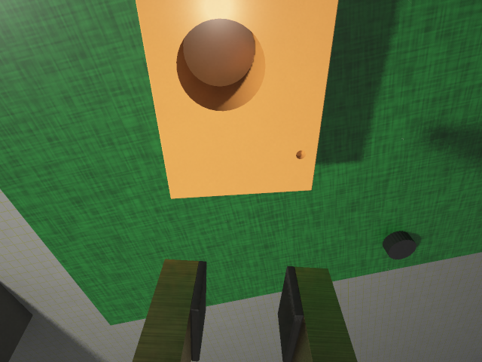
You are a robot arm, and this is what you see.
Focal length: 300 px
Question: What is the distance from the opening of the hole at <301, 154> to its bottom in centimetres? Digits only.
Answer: 0.5

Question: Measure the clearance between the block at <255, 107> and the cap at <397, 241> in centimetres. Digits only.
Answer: 19.0

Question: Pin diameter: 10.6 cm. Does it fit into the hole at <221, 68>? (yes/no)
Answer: No

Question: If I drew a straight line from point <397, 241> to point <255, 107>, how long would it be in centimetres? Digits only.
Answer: 28.0

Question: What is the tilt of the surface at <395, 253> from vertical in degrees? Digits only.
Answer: 90

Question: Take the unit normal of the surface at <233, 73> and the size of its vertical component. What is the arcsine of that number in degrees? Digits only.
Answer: 90

